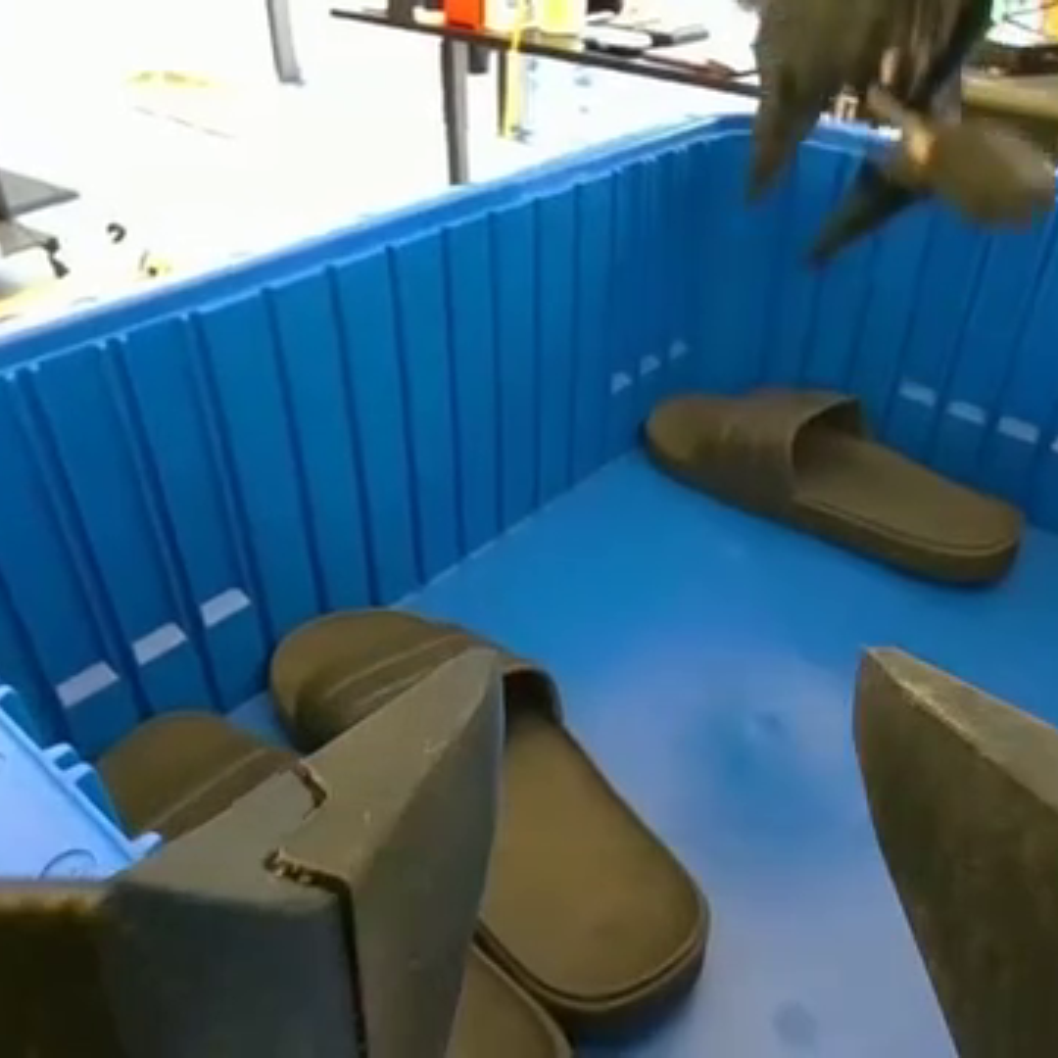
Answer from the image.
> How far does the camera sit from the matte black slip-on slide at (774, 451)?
approximately 55.1 centimeters
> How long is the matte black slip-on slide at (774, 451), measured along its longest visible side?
approximately 23.2 centimeters
